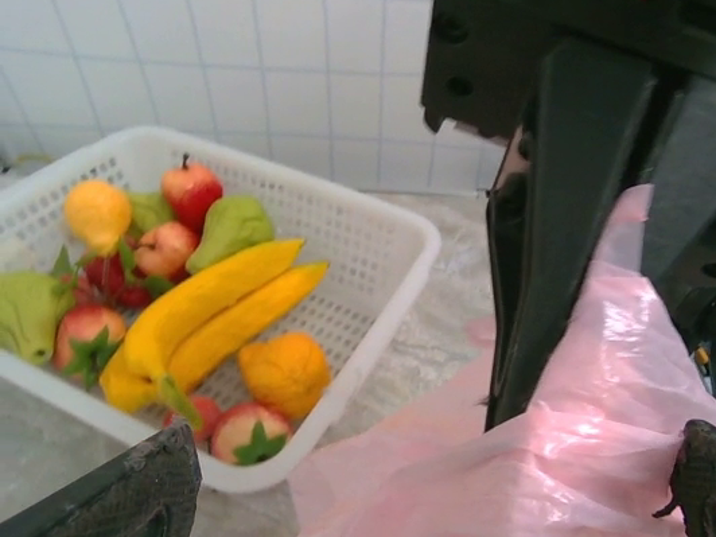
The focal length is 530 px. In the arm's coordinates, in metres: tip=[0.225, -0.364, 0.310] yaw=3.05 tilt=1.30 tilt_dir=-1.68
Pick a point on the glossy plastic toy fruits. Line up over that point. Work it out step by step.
Glossy plastic toy fruits: at (203, 320)
Where the gripper would land: (433, 468)
Error right in the image ~ -0.166 m
Error up in the image ~ 0.235 m
Image right, in the arm's axes = (cos(yaw), sin(yaw)) = (cos(3.05), sin(3.05)) = (-0.996, 0.091)
Image up, in the arm's axes = (-sin(yaw), cos(yaw)) = (-0.091, -0.996)
Move = error right * image right + error up * image up = -0.166 * (-0.996, 0.091) + 0.235 * (-0.091, -0.996) = (0.144, -0.249) m
Goal = tip + move = (0.225, -0.364) + (0.144, -0.249) = (0.369, -0.613) m
Distance to move = sqrt(0.144**2 + (-0.249)**2) = 0.288 m
Lined up before the move (within 0.02 m)? 0.288 >= 0.02, so no
